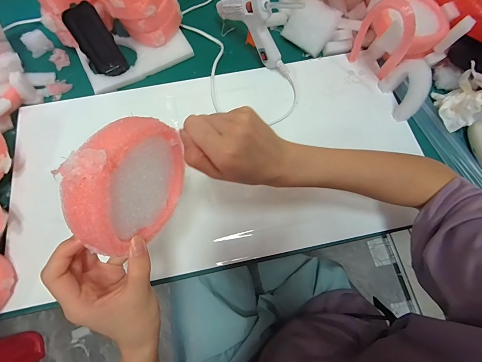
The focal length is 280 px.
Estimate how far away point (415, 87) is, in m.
0.40
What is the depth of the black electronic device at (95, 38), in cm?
44.6
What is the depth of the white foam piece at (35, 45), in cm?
48.6
